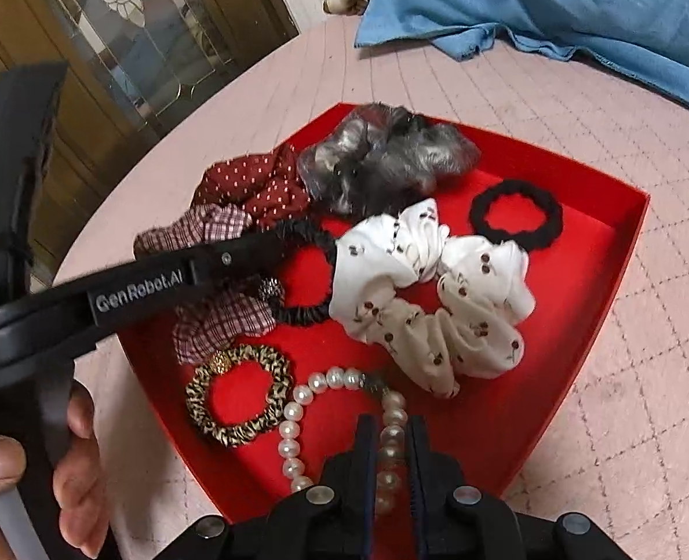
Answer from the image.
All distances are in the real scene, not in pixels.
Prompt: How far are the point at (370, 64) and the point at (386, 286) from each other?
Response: 0.391 m

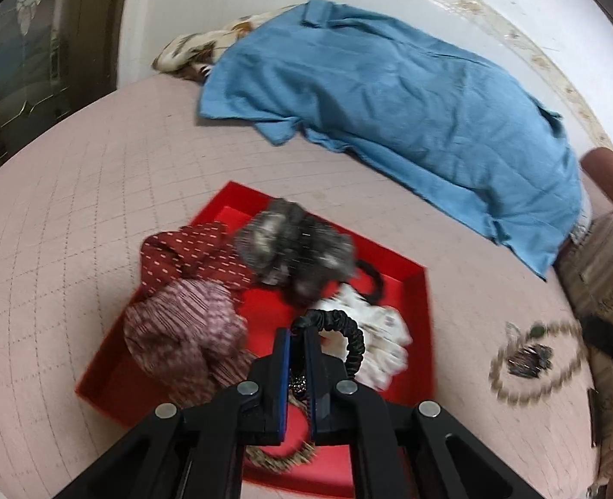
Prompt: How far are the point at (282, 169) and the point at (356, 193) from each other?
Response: 0.119 m

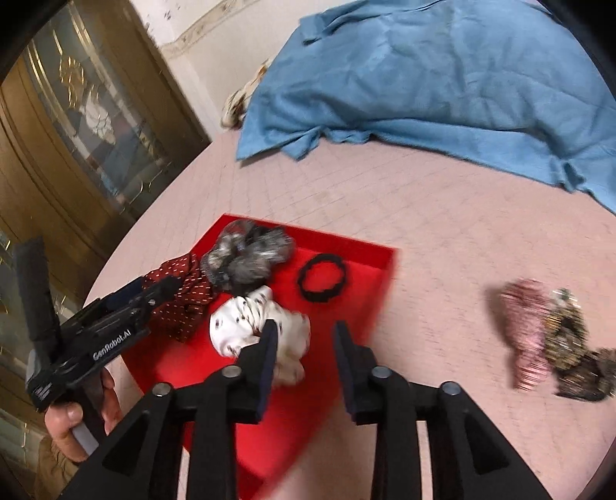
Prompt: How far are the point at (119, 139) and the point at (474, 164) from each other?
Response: 1.154 m

